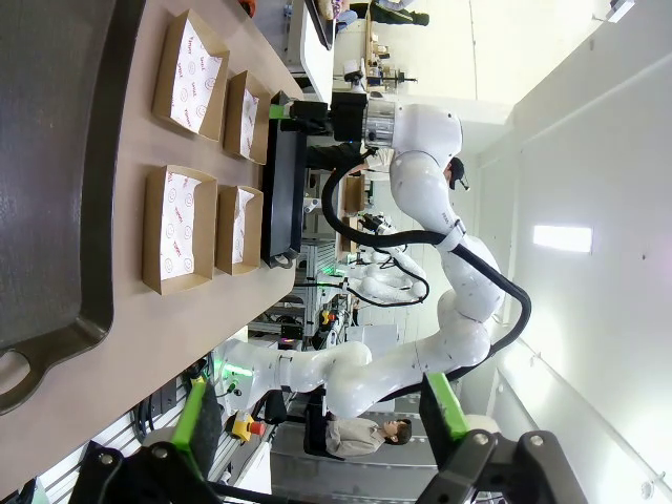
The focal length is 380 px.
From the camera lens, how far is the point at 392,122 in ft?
2.026

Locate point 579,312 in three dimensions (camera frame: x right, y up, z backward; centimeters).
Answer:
(189.8, -39.8, -244.1)

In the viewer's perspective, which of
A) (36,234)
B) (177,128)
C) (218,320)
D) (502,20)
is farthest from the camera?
(502,20)

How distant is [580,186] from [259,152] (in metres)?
2.779

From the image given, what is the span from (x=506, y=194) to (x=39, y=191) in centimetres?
469.8

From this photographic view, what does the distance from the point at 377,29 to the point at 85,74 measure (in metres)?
4.960

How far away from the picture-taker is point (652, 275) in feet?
5.215

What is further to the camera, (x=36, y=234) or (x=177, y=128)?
(x=177, y=128)

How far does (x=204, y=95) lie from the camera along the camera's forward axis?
482 millimetres

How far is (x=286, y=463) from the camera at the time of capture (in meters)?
3.980

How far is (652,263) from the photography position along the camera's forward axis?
5.235 feet

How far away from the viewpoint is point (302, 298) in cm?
248.4

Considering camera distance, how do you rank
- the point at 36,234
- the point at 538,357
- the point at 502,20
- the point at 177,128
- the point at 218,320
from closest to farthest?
the point at 36,234
the point at 177,128
the point at 218,320
the point at 538,357
the point at 502,20

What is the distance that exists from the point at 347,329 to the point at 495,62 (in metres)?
3.560

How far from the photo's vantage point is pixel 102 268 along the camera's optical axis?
0.302 meters

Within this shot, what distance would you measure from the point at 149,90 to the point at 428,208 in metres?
0.443

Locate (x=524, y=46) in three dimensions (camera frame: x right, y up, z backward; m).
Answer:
(2.357, 2.567, -3.661)

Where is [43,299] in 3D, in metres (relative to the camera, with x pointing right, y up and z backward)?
(-0.234, -0.033, -0.250)

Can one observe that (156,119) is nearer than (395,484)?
Yes

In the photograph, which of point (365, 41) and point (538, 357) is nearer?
point (538, 357)

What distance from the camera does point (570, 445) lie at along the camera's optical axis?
2.180 meters

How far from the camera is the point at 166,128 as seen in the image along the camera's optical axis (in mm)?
431

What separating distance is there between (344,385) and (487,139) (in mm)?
4341
